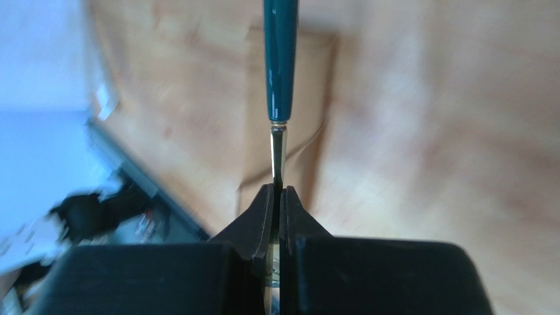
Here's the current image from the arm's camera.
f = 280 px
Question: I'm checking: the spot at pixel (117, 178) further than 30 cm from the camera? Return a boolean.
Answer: True

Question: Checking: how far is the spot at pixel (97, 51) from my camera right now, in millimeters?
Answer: Looks like 527 mm.

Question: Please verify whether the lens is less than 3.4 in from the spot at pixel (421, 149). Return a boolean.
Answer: False

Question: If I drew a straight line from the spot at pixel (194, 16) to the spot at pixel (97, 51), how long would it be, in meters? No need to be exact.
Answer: Looks like 0.33 m.

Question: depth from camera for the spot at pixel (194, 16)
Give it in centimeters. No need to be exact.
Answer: The camera is 31 cm from the spot at pixel (194, 16).

